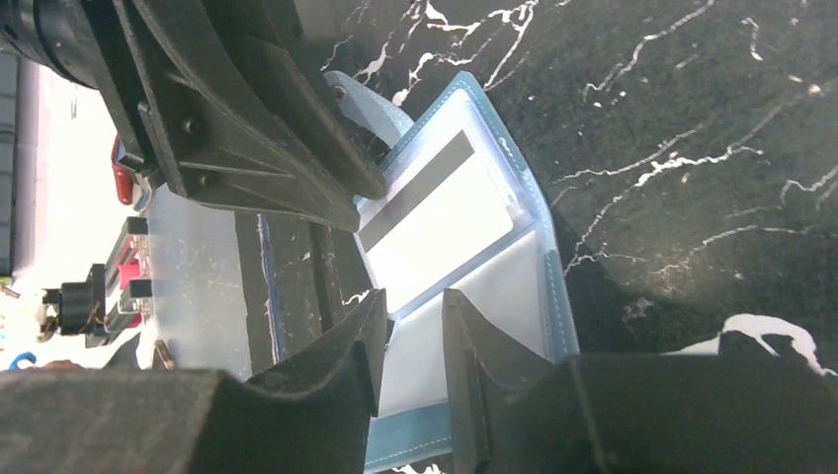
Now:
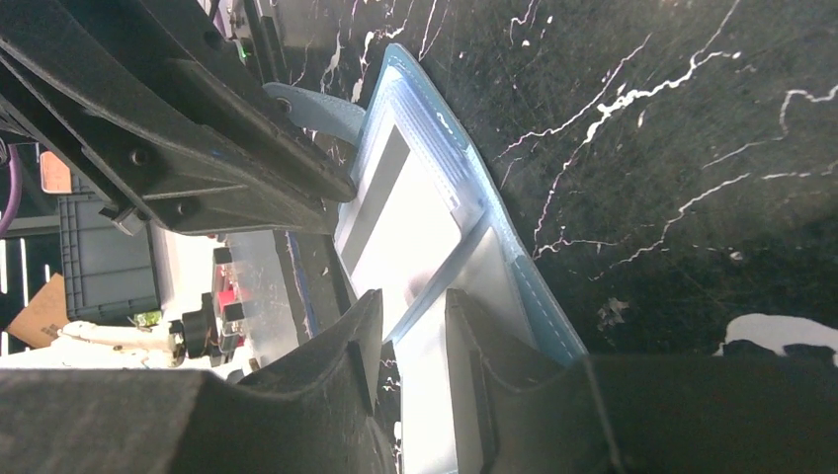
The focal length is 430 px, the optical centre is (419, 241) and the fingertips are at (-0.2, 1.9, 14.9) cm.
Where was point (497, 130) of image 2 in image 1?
[556, 163]
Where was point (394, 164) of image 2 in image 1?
[439, 172]
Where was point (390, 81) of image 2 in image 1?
[460, 100]
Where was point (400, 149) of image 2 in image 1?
[451, 161]
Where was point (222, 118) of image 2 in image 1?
[288, 107]
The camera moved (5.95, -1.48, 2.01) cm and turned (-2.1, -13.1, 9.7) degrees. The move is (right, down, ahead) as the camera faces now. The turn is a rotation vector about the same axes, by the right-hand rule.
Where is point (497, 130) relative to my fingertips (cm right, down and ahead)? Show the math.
Same point in image 1: (556, 163)
Lens distortion: small
With the camera's turn undone = (556, 163) rotated by (2.1, 13.1, -9.7) degrees = (657, 104)
Parallax in x = 657 - 497 = 160 px
Pixels from centre = 657 - 419 = 238 px
Depth = (focal length * move right - pixels from centre * move ahead) / parallax = (430 * 5.95 - 238 * 2.01) / 160 = (2558.5 - 478.38) / 160 = 2080.12 / 160 = 13.0 cm
Right of the camera = (x - centre x) * depth / focal length = (497 - 419) * 13.0 / 430 = 2.4 cm
Down from the camera = (y - centre y) * depth / focal length = (130 - 241) * 13.0 / 430 = -3.4 cm
From the fingertips = (right, down, depth) - fingertips = (2.4, -3.4, 13.0) - (-0.2, 1.9, 14.9) = (2.6, -5.3, -1.9) cm
Would closing now pinch that exact spot? no
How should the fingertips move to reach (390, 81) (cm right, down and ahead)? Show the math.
Same point in image 1: (460, 100)
Lens distortion: small
With the camera's turn undone = (460, 100) rotated by (2.1, 13.1, -9.7) degrees = (536, 62)
Parallax in x = 536 - 390 = 146 px
Pixels from centre = 536 - 419 = 117 px
Depth = (focal length * move right - pixels from centre * move ahead) / parallax = (430 * 5.95 - 117 * 2.01) / 146 = (2558.5 - 235.17) / 146 = 2323.33 / 146 = 15.9 cm
Right of the camera = (x - centre x) * depth / focal length = (390 - 419) * 15.9 / 430 = -1.1 cm
Down from the camera = (y - centre y) * depth / focal length = (81 - 241) * 15.9 / 430 = -5.9 cm
From the fingertips = (right, down, depth) - fingertips = (-1.1, -5.9, 15.9) - (-0.2, 1.9, 14.9) = (-0.9, -7.8, 1.0) cm
Would closing now pinch that exact spot? no
